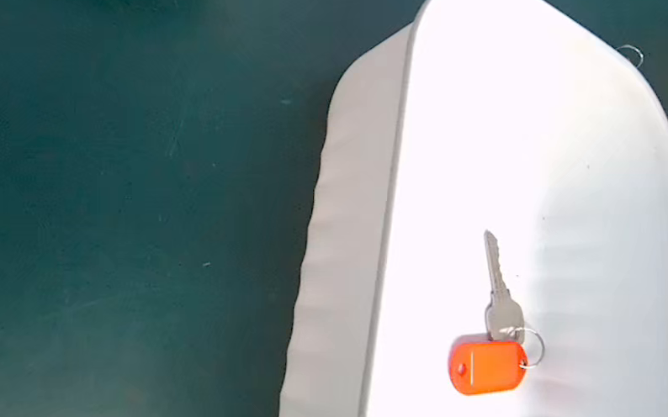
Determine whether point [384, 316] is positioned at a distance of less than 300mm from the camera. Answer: Yes
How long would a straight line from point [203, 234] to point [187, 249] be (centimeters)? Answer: 0.8cm
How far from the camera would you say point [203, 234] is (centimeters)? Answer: 20.8cm
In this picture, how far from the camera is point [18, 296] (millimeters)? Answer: 167mm
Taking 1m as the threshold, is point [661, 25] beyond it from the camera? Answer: No
